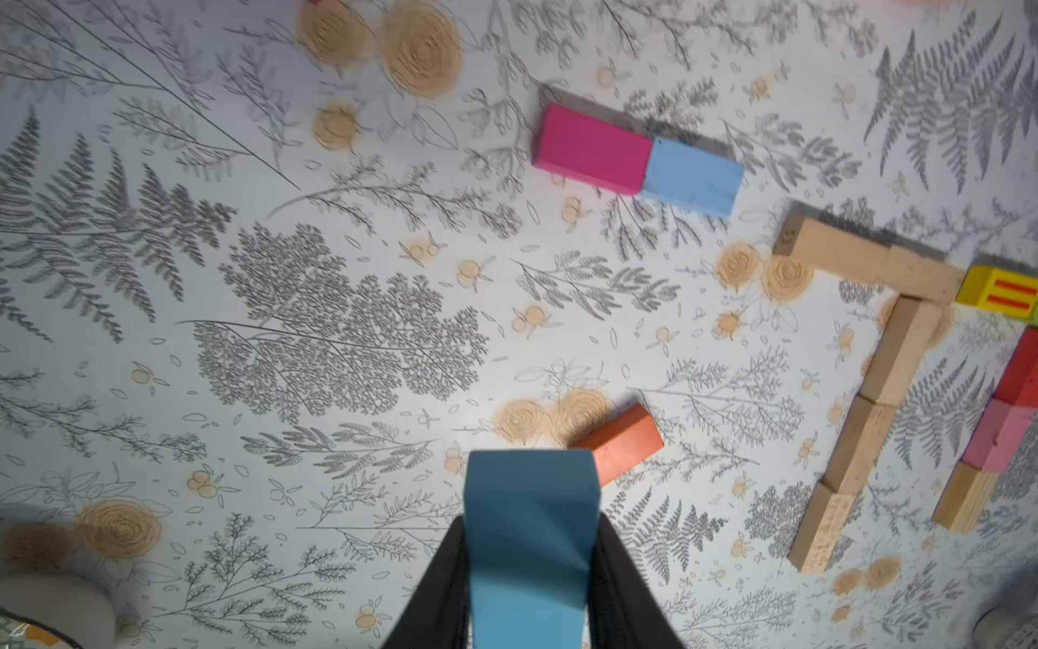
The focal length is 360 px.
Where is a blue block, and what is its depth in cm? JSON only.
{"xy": [693, 179], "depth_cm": 20.7}
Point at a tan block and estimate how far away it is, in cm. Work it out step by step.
Position in the image: (827, 512)
Endpoints: (803, 572), (834, 493)
Apparent size = √((834 − 803)² + (572 − 493)²) = 85 px
Actual size ≈ 7.3 cm
Distance from the camera = focal length × actual size / apparent size = 360 × 7.3 / 85 = 30.9 cm
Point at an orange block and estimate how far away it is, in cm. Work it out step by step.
Position in the image: (621, 444)
Endpoints: (606, 424), (634, 466)
Apparent size = √((634 − 606)² + (466 − 424)²) = 50 px
Actual size ≈ 3.3 cm
Distance from the camera = focal length × actual size / apparent size = 360 × 3.3 / 50 = 23.8 cm
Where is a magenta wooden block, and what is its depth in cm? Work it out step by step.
Position in the image: (585, 150)
Endpoints: (539, 133), (647, 167)
Apparent size = √((647 − 539)² + (167 − 133)²) = 113 px
Actual size ≈ 6.2 cm
Distance from the camera = focal length × actual size / apparent size = 360 × 6.2 / 113 = 19.8 cm
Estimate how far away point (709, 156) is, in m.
0.205
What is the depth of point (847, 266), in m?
0.241
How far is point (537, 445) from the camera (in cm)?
24.9
